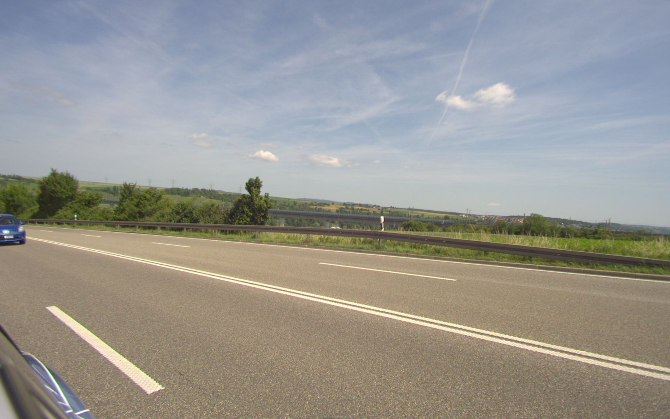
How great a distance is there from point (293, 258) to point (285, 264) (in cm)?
126

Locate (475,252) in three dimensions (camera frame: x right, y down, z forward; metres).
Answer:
(4.78, 1.40, 11.42)

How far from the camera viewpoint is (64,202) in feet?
173

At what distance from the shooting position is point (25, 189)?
220 feet

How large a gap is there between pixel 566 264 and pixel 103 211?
47.4 m

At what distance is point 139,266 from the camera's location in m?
10.0

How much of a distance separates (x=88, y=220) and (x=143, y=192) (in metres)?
13.4

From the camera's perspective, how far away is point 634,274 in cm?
815

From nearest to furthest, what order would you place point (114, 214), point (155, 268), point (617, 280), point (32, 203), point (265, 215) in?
1. point (617, 280)
2. point (155, 268)
3. point (265, 215)
4. point (114, 214)
5. point (32, 203)

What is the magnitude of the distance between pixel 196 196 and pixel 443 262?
24306mm

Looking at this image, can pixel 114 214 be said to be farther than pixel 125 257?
Yes

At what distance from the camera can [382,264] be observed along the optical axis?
10336mm

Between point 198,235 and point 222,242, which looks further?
point 198,235

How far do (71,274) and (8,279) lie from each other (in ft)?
3.92

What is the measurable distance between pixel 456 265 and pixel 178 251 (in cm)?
1108

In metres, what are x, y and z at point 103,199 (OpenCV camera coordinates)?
(-31.77, -1.23, 48.86)

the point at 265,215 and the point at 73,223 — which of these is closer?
the point at 265,215

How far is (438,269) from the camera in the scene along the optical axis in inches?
372

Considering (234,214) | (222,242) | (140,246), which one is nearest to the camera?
(140,246)

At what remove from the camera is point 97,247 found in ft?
54.2

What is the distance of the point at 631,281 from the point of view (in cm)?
780

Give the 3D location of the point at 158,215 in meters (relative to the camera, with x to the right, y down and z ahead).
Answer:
(-15.34, 0.65, 31.18)

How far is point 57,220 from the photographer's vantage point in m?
49.9
